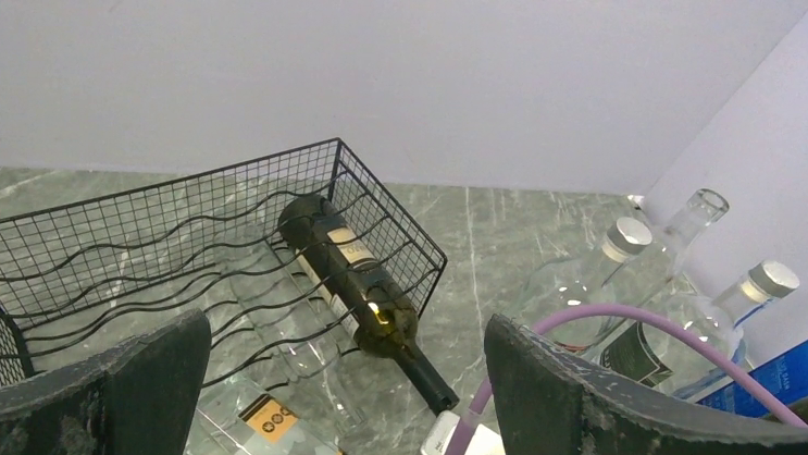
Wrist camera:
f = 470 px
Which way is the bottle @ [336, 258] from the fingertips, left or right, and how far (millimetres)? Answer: left by 28 mm
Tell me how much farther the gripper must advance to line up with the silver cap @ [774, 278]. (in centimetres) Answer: about 17 cm
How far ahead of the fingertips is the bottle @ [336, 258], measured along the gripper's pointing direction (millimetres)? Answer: about 250 mm
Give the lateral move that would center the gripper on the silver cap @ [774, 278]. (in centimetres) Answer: right by 36 cm
